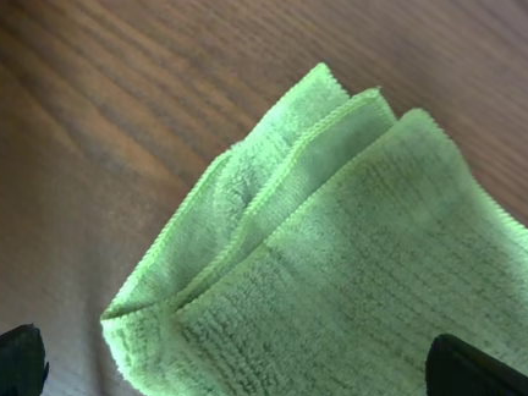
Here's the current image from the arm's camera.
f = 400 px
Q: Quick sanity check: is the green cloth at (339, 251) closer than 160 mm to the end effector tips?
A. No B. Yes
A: B
